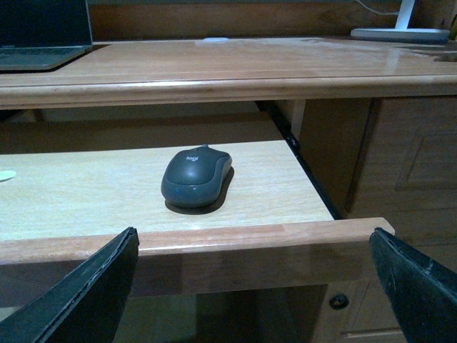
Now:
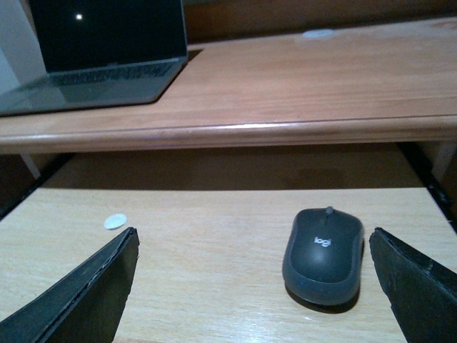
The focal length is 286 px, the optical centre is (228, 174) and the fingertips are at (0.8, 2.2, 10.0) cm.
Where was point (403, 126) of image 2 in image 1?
[260, 85]
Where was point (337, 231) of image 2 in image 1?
[205, 153]
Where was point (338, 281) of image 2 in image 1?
[204, 183]
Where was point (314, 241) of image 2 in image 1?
[185, 159]
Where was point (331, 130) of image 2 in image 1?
[207, 87]
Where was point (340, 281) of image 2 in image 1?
[206, 183]
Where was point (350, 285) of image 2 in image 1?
[214, 187]
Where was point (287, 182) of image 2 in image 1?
[178, 142]
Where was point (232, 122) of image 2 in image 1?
[124, 81]
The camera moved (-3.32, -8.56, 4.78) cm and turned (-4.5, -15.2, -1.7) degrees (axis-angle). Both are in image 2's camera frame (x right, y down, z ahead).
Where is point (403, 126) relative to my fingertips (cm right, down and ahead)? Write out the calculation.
In image 1: (260, 85)
Lens distortion: small
With the camera's turn undone = (260, 85) rotated by (4.5, 15.2, 1.7) degrees = (347, 54)
Disparity in y = 54 - 126 = -72 px
Pixels from centre = 54 - 174 = -120 px
Depth = (focal length * move down - pixels from centre * move ahead) / disparity = (286 * (-8.56) - (-120) * 4.78) / (-72) = (-2448.16 - (-573.6)) / (-72) = -1874.56 / (-72) = 26.0 cm
Right of the camera ≈ 16.1 cm
Down from the camera ≈ -4.4 cm
From the fingertips = (right, down, depth) - fingertips = (16.1, -4.4, 26.0) - (0.8, 2.2, 10.0) = (15.3, -6.6, 16.0) cm
Would the fingertips close on that exact spot? no
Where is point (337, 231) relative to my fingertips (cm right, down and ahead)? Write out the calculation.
In image 1: (205, 153)
Lens distortion: small
With the camera's turn undone = (205, 153) rotated by (4.5, 15.2, 1.7) degrees = (283, 130)
Disparity in y = 130 - 231 = -101 px
Pixels from centre = 130 - 174 = -44 px
Depth = (focal length * move down - pixels from centre * move ahead) / disparity = (286 * (-8.56) - (-44) * 4.78) / (-101) = (-2448.16 - (-210.32)) / (-101) = -2237.84 / (-101) = 22.2 cm
Right of the camera = (x - centre x) * depth / focal length = (337 - 228) * 22.2 / 286 = 8.5 cm
Down from the camera = (y - centre y) * depth / focal length = (231 - 174) * 22.2 / 286 = 4.4 cm
From the fingertips = (right, down, depth) - fingertips = (8.5, 4.4, 22.2) - (0.8, 2.2, 10.0) = (7.7, 2.2, 12.2) cm
Would the fingertips close on that exact spot? no
